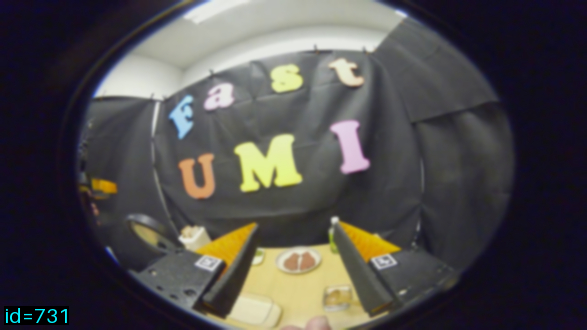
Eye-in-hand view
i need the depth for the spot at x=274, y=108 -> About 31.2 in from the camera.
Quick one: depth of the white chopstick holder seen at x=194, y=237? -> Depth: 21.0 in.
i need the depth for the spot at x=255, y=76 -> 31.2 in, roughly.
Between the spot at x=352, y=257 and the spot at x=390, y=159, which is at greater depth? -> The spot at x=390, y=159, it's more distant.
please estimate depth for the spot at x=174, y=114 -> Estimated at 30.2 in.
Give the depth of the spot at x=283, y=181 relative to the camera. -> Approximately 30.9 in.
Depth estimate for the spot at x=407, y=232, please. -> 26.6 in, roughly.
